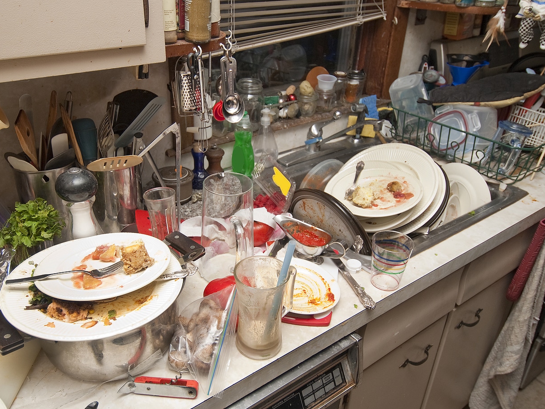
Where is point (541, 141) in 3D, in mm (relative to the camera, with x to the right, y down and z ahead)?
(975, -230, 1629)

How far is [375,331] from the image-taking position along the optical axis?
106cm

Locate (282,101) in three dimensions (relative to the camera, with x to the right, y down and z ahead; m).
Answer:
(0.03, -0.37, 1.55)

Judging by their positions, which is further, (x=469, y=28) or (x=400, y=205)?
(x=469, y=28)

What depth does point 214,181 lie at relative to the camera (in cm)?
105

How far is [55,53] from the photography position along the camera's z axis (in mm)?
690

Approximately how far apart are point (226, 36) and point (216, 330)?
0.73m

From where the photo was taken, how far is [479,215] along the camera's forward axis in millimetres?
1310

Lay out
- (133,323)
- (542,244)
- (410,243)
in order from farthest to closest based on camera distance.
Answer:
1. (542,244)
2. (410,243)
3. (133,323)

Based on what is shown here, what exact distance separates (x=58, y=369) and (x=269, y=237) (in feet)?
1.90

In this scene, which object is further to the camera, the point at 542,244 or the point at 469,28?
the point at 469,28

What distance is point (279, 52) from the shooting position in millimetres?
1595

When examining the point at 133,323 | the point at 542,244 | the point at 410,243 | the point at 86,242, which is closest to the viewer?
the point at 133,323

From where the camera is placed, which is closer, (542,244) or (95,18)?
(95,18)

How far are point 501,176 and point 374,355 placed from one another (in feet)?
2.71

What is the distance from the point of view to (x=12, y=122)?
3.32 feet

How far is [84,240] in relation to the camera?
0.84 m

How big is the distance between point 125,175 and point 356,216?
667 millimetres

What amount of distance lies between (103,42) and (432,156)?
127cm

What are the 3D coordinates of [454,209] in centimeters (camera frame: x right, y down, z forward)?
(60, 2, 146)

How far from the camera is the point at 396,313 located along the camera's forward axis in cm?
110

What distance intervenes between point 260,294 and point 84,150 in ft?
1.89

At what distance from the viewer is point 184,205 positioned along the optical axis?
4.10 ft
